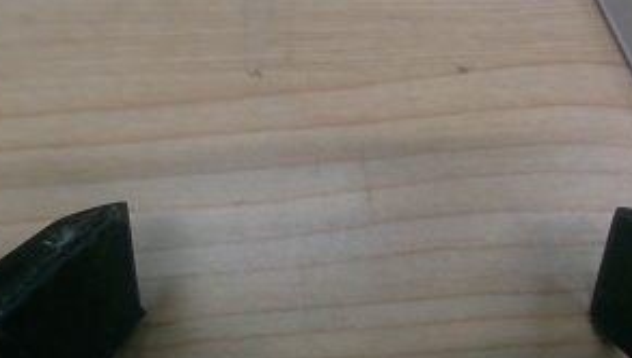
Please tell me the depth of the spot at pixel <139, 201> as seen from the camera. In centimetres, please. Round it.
About 11 cm
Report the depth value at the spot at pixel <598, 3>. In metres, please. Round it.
About 0.14 m
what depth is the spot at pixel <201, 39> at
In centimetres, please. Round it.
About 13 cm
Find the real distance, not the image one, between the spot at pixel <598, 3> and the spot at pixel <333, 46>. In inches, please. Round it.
About 3 in
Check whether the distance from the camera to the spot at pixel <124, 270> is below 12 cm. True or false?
True
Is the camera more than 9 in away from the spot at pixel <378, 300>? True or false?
False
